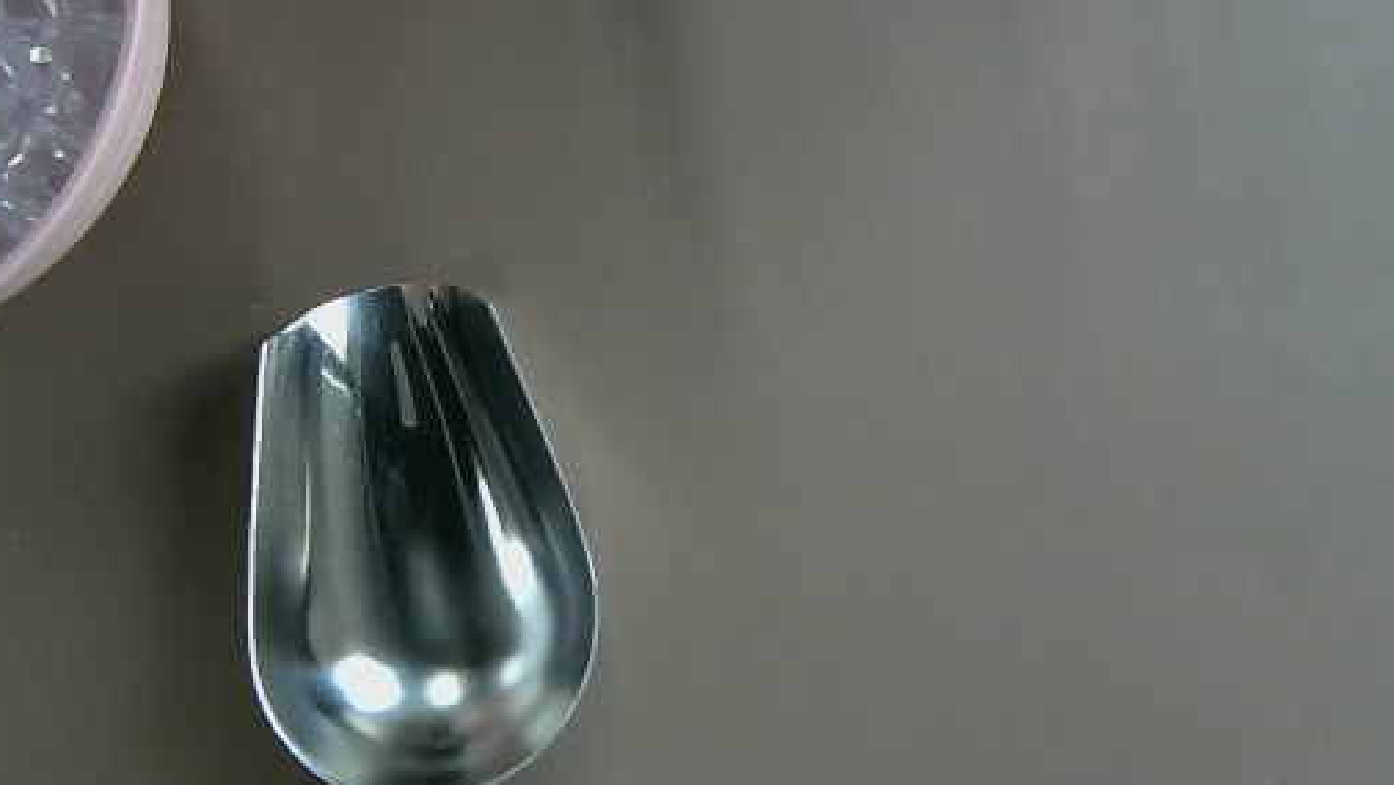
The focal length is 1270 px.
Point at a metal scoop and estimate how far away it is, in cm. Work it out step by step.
Pixel: (422, 582)
Endpoints: (249, 628), (596, 628)
Apparent span = 596 - 249 = 347 px
Actual span ≈ 9.7 cm
Depth = focal length · actual span / apparent span = 1270 · 9.7 / 347 = 35.5 cm
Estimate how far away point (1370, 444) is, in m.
0.41
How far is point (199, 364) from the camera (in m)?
0.39
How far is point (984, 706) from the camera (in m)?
0.40
